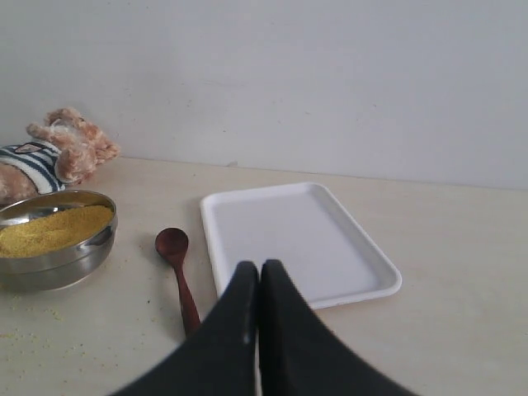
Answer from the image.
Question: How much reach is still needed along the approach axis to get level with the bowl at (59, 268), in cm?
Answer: 25 centimeters

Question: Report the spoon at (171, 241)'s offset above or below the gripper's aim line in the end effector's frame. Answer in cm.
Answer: 17 centimeters down

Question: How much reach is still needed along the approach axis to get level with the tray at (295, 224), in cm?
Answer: 40 centimeters

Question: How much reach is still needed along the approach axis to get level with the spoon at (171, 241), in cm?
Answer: 35 centimeters

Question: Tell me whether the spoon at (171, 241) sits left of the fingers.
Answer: yes

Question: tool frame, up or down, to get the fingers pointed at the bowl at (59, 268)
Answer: down

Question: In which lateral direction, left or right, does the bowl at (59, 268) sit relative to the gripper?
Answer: left

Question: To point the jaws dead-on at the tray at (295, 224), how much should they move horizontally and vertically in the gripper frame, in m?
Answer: 0.05 meters right; 0.18 meters down

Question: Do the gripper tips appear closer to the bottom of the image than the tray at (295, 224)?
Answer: yes

